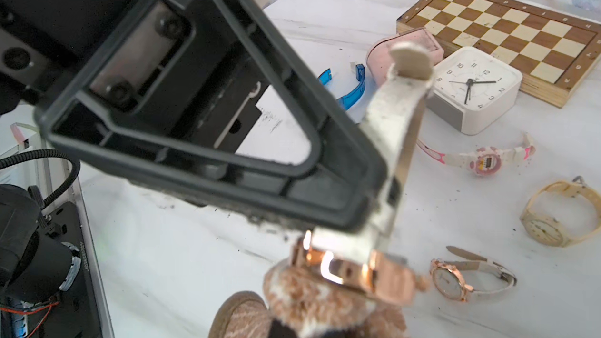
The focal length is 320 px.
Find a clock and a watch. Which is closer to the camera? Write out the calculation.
Clock: pixel (475, 83), depth: about 38.6 cm
Watch: pixel (542, 226), depth: about 29.9 cm
Depths: 29.9 < 38.6
Answer: watch
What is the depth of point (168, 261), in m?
0.38
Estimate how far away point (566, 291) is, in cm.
27.2
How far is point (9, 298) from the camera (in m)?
0.39
